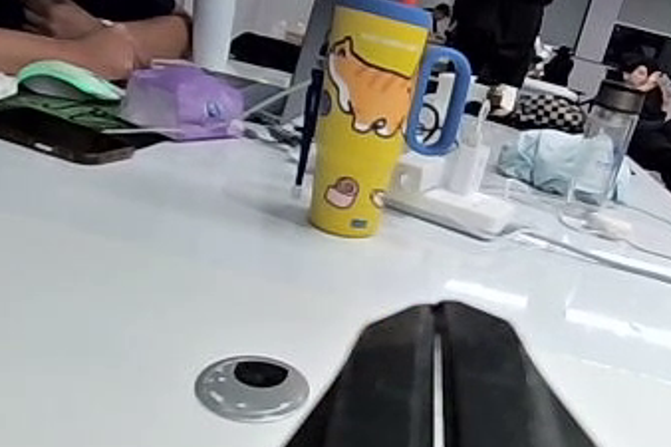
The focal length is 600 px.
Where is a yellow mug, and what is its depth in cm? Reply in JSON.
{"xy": [378, 62], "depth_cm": 49.6}
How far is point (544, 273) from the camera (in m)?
0.598
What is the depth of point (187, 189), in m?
0.583
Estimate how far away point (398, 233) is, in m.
0.612
